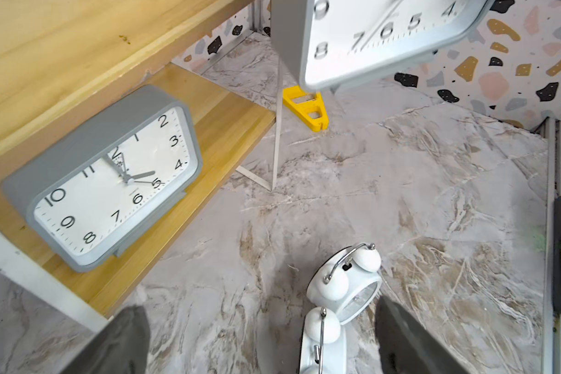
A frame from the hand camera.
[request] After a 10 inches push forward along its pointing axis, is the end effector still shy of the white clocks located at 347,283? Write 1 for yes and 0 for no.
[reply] 0
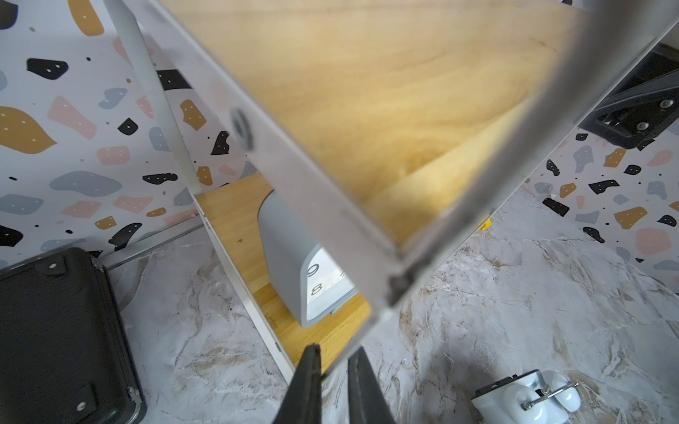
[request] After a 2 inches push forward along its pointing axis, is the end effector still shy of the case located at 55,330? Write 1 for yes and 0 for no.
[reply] 1
